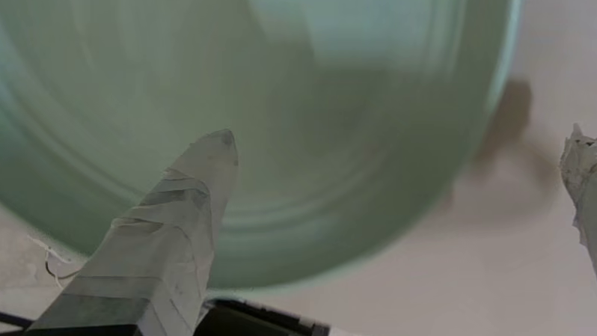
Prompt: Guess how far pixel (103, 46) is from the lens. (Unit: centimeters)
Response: 20.5 centimeters, roughly.

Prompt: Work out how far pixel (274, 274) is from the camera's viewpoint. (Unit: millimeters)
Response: Pixel (274, 274) sits about 198 millimeters away.

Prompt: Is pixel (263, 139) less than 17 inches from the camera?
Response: yes

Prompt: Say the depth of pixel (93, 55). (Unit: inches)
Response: 8.1 inches, roughly.

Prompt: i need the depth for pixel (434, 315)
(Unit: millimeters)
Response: About 175 millimeters.

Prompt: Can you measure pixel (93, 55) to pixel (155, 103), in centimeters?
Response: Straight line: 3.2 centimeters.

